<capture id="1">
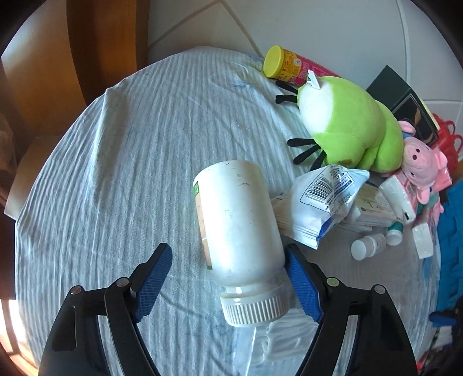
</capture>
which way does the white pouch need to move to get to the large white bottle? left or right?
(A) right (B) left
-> (B) left
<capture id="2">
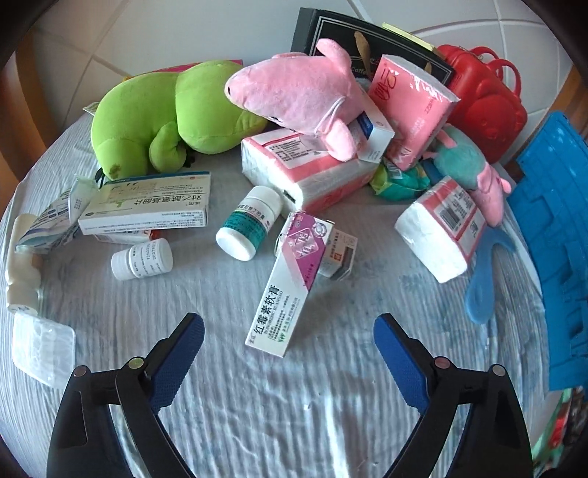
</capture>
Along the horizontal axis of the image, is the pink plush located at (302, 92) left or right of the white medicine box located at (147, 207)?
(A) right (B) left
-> (A) right
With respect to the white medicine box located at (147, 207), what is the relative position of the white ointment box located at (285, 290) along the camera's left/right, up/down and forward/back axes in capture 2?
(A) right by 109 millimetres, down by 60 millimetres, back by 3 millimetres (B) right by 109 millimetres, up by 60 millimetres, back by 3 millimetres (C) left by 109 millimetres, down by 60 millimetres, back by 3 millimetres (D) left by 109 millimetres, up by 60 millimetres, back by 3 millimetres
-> (A) right by 109 millimetres, down by 60 millimetres, back by 3 millimetres
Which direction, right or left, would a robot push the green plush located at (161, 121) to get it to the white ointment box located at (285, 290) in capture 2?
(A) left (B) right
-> (B) right
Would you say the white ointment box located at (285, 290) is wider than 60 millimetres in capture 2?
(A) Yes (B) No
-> (B) No
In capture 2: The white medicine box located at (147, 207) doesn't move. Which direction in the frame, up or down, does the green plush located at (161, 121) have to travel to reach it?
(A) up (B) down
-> (B) down
